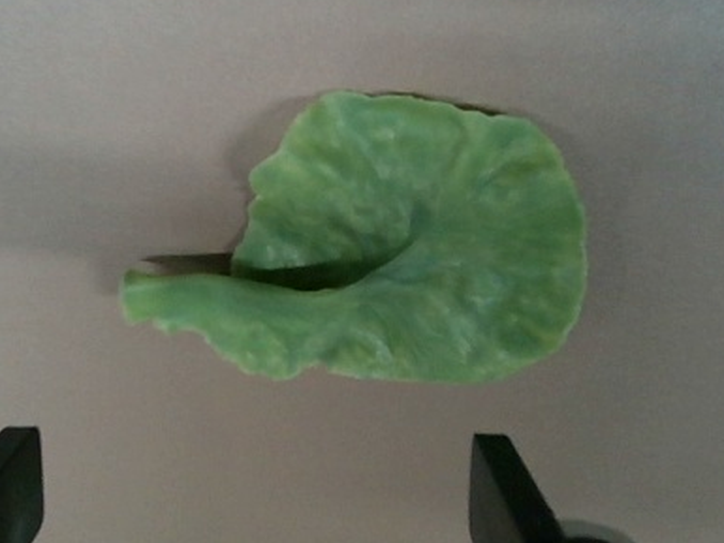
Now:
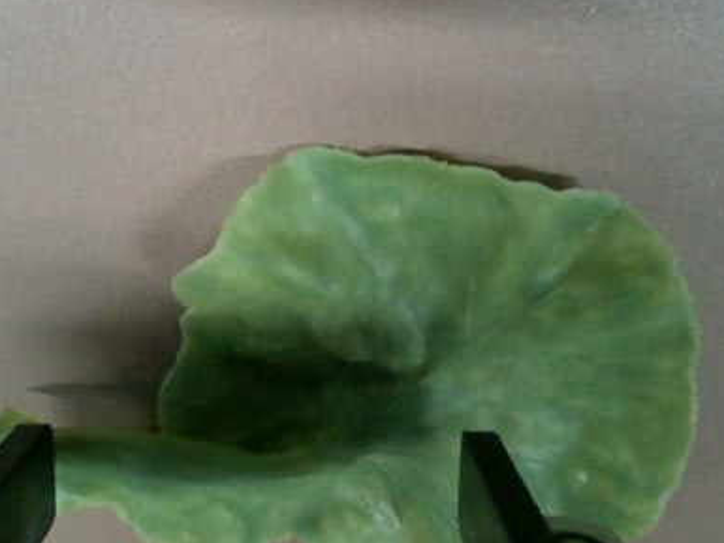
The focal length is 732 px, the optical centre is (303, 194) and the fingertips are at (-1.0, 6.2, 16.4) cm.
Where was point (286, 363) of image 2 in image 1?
[319, 233]
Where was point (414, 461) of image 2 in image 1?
[402, 308]
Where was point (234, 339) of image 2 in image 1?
[285, 215]
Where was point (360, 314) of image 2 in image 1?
[367, 201]
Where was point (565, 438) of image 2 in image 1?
[503, 292]
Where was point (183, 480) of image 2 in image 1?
[249, 312]
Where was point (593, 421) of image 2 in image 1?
[521, 281]
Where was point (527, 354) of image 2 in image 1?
[475, 230]
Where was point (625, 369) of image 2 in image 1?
[540, 242]
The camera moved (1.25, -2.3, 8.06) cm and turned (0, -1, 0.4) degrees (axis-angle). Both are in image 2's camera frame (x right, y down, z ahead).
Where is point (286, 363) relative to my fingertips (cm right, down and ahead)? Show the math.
In image 1: (319, 233)
Lens distortion: small
With the camera's turn undone = (319, 233) rotated by (0, 1, -0.4) degrees = (332, 233)
Parallax in y = 233 - 363 = -130 px
Pixels from centre = 233 - 194 = 39 px
Depth = (focal length * move down - pixels from centre * move ahead) / parallax = (732 * (-2.3) - 39 * 8.06) / (-130) = (-1683.6 - 314.34) / (-130) = -1997.94 / (-130) = 15.4 cm
Right of the camera = (x - centre x) * depth / focal length = (286 - 303) * 15.4 / 732 = -0.4 cm
Down from the camera = (y - centre y) * depth / focal length = (363 - 194) * 15.4 / 732 = 3.6 cm
Offset = (right, down, depth) - fingertips = (-0.4, 3.6, 15.4) - (-1.0, 6.2, 16.4) = (0.6, -2.6, -1.0) cm
Is that point where the fingertips would close? no
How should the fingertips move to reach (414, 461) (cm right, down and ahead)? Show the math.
In image 1: (402, 308)
Lens distortion: small
With the camera's turn undone = (402, 308) rotated by (0, 1, -0.4) degrees = (416, 308)
Parallax in y = 308 - 461 = -153 px
Pixels from centre = 308 - 194 = 114 px
Depth = (focal length * move down - pixels from centre * move ahead) / parallax = (732 * (-2.3) - 114 * 8.06) / (-153) = (-1683.6 - 918.84) / (-153) = -2602.44 / (-153) = 17.0 cm
Right of the camera = (x - centre x) * depth / focal length = (414 - 303) * 17.0 / 732 = 2.6 cm
Down from the camera = (y - centre y) * depth / focal length = (461 - 194) * 17.0 / 732 = 6.2 cm
Offset = (right, down, depth) - fingertips = (2.6, 6.2, 17.0) - (-1.0, 6.2, 16.4) = (3.6, 0.0, 0.6) cm
Is that point where the fingertips would close? maybe
